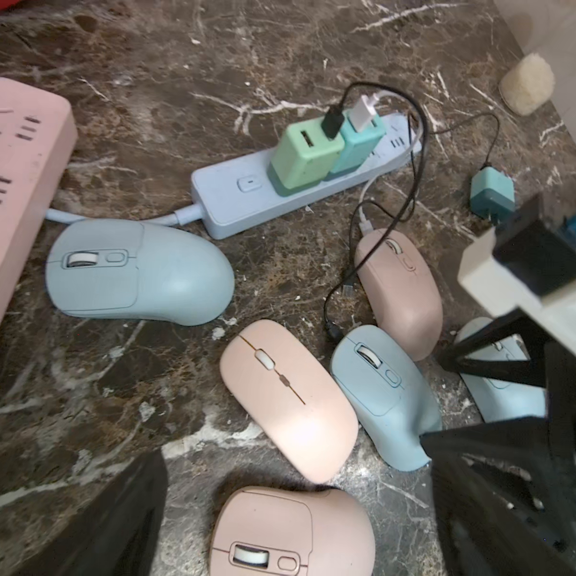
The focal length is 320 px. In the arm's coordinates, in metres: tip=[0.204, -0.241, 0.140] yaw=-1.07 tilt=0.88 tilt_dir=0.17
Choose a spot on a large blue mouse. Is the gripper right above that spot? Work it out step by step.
Large blue mouse: at (137, 271)
Spot straight below the gripper: (221, 439)
Error right in the image ≈ -0.061 m
Error up in the image ≈ 0.088 m
Image right, in the arm's axes = (cos(yaw), sin(yaw)) = (cos(-1.07), sin(-1.07)) = (0.480, -0.877)
Image up, in the arm's axes = (-sin(yaw), cos(yaw)) = (0.877, 0.480)
Move = error right × image right + error up × image up = -0.061 × (0.480, -0.877) + 0.088 × (0.877, 0.480) = (0.048, 0.096) m
New position = tip + move = (0.204, -0.241) + (0.048, 0.096) = (0.252, -0.145) m
Length of the move = √(0.048² + 0.096²) = 0.107 m
Lined up (within 0.02 m)? 0.107 ≥ 0.02, so no
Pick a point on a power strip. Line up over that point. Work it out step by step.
Power strip: at (231, 200)
Spot straight below the gripper: (221, 439)
Error right in the image ≈ -0.009 m, ignoring height (the point only appears right of the landing spot because of the viewpoint)
Error up in the image ≈ 0.150 m
Image right, in the arm's axes = (cos(yaw), sin(yaw)) = (cos(-1.07), sin(-1.07)) = (0.480, -0.877)
Image up, in the arm's axes = (-sin(yaw), cos(yaw)) = (0.877, 0.480)
Move = error right × image right + error up × image up = -0.009 × (0.480, -0.877) + 0.150 × (0.877, 0.480) = (0.127, 0.080) m
New position = tip + move = (0.204, -0.241) + (0.127, 0.080) = (0.331, -0.161) m
Length of the move = √(0.127² + 0.080²) = 0.150 m
Lined up before the move (within 0.02 m)? 0.150 ≥ 0.02, so no
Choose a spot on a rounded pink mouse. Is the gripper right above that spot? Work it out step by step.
Rounded pink mouse: at (293, 533)
Spot straight below the gripper: (221, 439)
Error right in the image ≈ 0.038 m
Error up in the image ≈ -0.045 m
Image right, in the arm's axes = (cos(yaw), sin(yaw)) = (cos(-1.07), sin(-1.07)) = (0.480, -0.877)
Image up, in the arm's axes = (-sin(yaw), cos(yaw)) = (0.877, 0.480)
Move = error right × image right + error up × image up = 0.038 × (0.480, -0.877) + (-0.045) × (0.877, 0.480) = (-0.021, -0.055) m
New position = tip + move = (0.204, -0.241) + (-0.021, -0.055) = (0.183, -0.296) m
Length of the move = √((-0.021)² + (-0.055)²) = 0.059 m
Lined up (within 0.02 m)? 0.059 ≥ 0.02, so no
